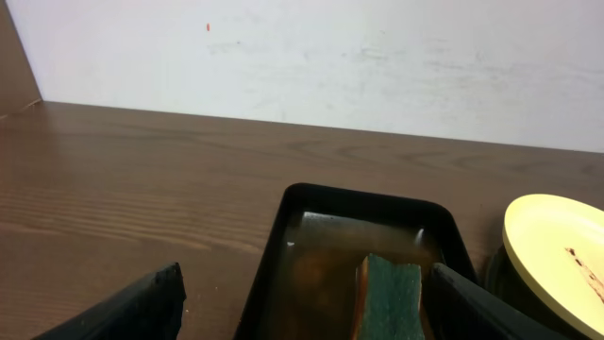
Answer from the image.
Question: Does the end effector have to travel left to line up with the rectangular dark brown tray at <380, 211>?
Answer: nope

Question: Give the along-axis distance from the fingertip plane to the rectangular dark brown tray at <380, 211>.
Answer: I'd say 0.230m.

